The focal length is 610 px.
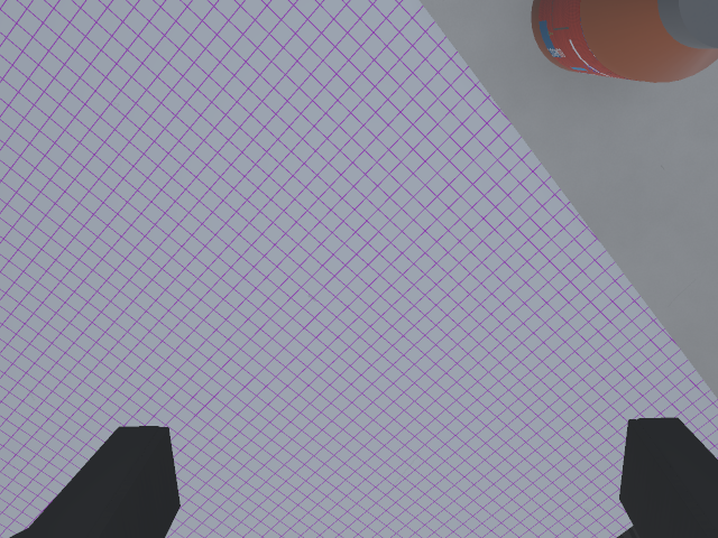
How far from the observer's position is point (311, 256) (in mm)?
315

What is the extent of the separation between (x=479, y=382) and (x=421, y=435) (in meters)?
0.048

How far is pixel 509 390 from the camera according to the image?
338 mm

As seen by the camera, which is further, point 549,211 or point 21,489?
point 21,489

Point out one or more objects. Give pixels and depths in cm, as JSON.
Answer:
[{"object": "bottle", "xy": [647, 34], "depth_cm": 17.6}]

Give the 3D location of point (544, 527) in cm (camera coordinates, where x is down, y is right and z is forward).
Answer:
(16.1, 11.6, 37.1)

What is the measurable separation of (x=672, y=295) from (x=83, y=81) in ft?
1.026

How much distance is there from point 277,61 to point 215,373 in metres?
0.170

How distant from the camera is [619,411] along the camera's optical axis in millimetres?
340

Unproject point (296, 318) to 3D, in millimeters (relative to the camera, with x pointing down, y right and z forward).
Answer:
(27, -33, 328)

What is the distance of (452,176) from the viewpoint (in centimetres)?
29.8

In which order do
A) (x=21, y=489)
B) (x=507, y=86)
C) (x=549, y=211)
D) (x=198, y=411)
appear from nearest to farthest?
(x=507, y=86), (x=549, y=211), (x=198, y=411), (x=21, y=489)

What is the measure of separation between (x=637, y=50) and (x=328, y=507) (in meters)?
0.303

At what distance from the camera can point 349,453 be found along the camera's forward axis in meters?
0.357

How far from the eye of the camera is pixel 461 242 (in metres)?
0.309

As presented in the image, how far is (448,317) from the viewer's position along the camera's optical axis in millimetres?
324

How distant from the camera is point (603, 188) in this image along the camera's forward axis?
0.296 metres
